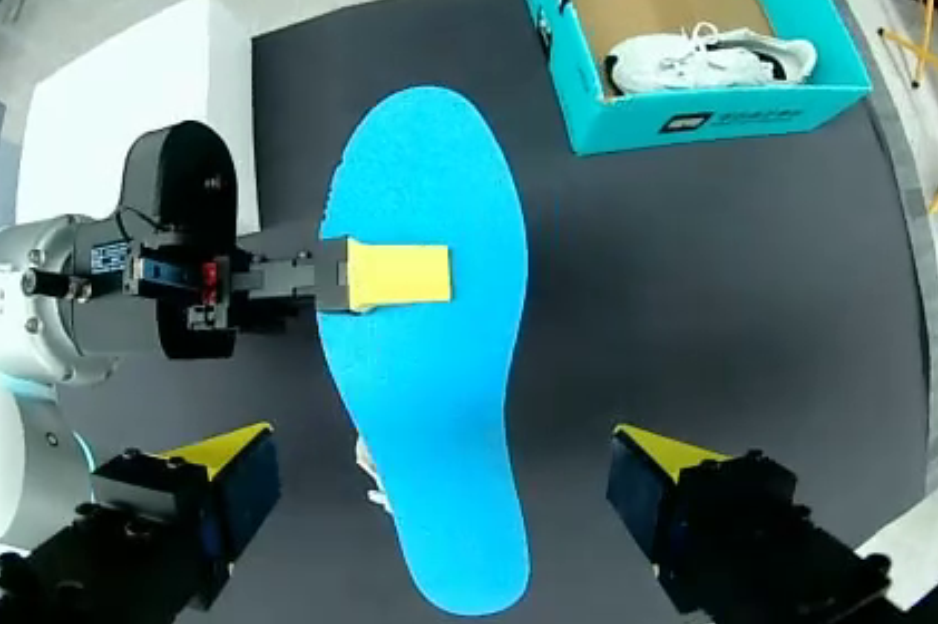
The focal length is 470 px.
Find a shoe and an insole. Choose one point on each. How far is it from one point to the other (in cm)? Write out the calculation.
Shoe: at (702, 59), depth ~ 45.3 cm
Insole: at (424, 177), depth ~ 19.5 cm
Difference in the image plane ~ 37.2 cm
Depth difference = 45.3 - 19.5 = 25.8 cm
Total distance = sqrt(difference in the image plane**2 + depth difference**2) = sqrt(37.2**2 + 25.8**2) = 45.3 cm
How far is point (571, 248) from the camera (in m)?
0.538
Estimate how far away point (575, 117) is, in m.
0.499
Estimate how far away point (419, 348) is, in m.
0.185
